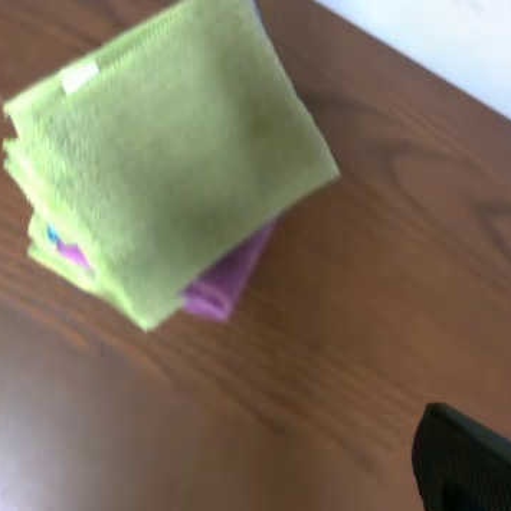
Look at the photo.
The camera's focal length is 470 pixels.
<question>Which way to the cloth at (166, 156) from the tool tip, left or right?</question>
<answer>left</answer>
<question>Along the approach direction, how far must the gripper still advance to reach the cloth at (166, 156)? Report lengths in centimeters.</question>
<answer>around 16.0 centimeters</answer>
